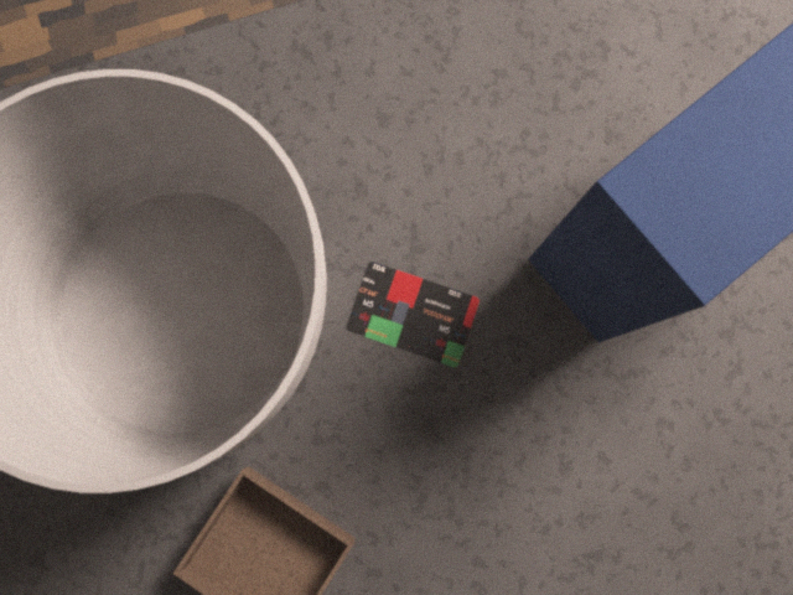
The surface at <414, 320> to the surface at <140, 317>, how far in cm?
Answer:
19.8 centimetres
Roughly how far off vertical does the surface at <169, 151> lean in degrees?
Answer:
11°
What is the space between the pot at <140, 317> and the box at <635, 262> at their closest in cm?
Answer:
14.0 centimetres
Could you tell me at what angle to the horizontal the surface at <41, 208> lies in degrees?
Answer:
79°
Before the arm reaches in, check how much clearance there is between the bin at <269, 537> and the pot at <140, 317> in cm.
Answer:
2.3 centimetres
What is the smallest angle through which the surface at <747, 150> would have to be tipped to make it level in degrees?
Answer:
0°
